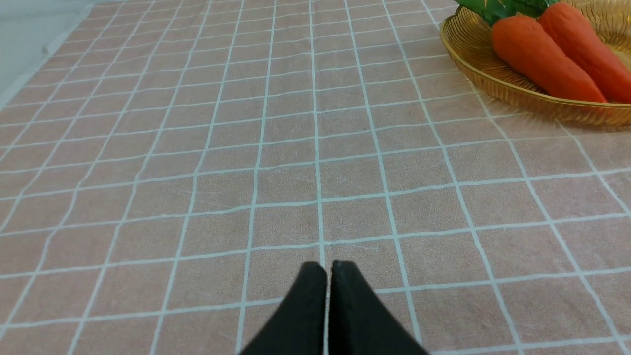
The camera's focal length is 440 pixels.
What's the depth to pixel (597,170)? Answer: 31.7 cm
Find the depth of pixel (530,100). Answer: 35.2 cm
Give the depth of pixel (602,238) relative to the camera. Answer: 27.6 cm
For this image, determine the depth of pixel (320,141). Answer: 37.9 cm
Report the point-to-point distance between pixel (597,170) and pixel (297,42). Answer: 34.4 cm
